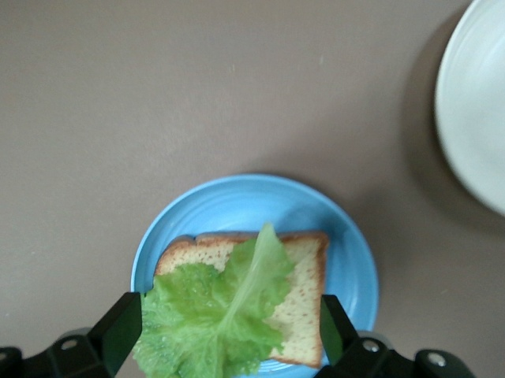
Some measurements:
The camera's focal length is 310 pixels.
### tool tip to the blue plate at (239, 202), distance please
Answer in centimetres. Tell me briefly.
Approximately 9.2 cm.

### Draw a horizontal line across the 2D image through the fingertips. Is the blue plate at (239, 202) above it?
Yes.

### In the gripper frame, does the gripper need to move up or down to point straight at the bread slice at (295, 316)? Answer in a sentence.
In the end effector's frame, the vertical direction toward the bread slice at (295, 316) is down.

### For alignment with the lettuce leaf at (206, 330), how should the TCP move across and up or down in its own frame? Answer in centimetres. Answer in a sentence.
Move 2.3 cm to the left and 4.8 cm down.

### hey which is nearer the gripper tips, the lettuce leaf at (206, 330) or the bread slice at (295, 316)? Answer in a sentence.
The lettuce leaf is the nearer one.

